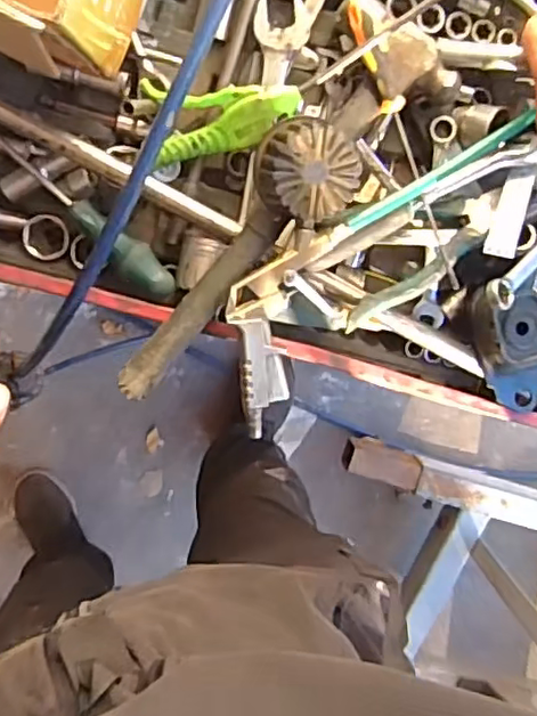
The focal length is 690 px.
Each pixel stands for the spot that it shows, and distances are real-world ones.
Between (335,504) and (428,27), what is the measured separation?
104.8cm

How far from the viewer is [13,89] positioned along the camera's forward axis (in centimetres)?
53.7

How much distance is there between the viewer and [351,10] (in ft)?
1.615

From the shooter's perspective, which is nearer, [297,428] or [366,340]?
[366,340]

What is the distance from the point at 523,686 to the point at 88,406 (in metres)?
1.057

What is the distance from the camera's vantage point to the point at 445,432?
1418mm

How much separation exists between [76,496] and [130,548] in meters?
0.149

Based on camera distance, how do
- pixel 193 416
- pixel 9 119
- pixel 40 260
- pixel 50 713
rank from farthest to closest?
pixel 193 416
pixel 40 260
pixel 9 119
pixel 50 713

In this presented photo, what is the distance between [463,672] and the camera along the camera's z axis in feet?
4.818

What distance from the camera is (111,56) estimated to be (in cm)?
50.3

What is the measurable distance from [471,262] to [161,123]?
0.964 ft

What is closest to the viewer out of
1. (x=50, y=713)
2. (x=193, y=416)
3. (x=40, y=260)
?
(x=50, y=713)

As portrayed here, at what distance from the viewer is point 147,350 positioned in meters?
0.520

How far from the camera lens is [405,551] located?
55.02 inches

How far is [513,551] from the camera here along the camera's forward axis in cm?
150.1

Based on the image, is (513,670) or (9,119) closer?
(9,119)

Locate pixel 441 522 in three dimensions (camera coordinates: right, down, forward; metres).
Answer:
(0.338, 0.316, 1.327)

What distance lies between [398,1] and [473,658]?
1.356m

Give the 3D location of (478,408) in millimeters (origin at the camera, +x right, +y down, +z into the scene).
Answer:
(182, 43, 586)

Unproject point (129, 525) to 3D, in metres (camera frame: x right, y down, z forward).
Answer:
(-0.274, 0.330, 1.405)

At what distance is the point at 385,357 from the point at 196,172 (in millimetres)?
225

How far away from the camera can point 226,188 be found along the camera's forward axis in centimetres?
57.0

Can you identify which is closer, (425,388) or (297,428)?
(425,388)
